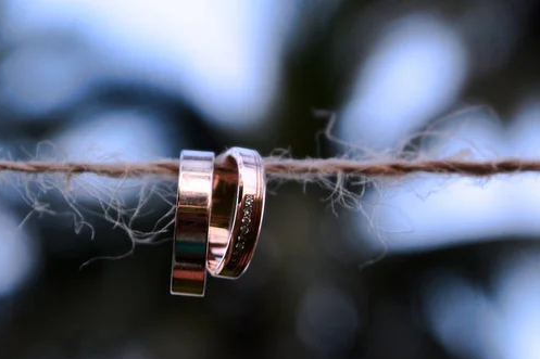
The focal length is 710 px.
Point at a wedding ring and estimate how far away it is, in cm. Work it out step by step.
Location: (192, 223)
Edges: (187, 295), (198, 151)
Size in the image = √((198 − 187)² + (295 − 151)²) = 144 px
Real size ≈ 2.2 cm
Depth = focal length × real size ÷ size in the image = 710 × 2.2 ÷ 144 = 10.8 cm
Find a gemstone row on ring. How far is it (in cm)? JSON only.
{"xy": [243, 226], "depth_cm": 10.7}
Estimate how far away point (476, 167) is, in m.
0.113
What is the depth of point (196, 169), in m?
0.106
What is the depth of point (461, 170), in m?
0.113
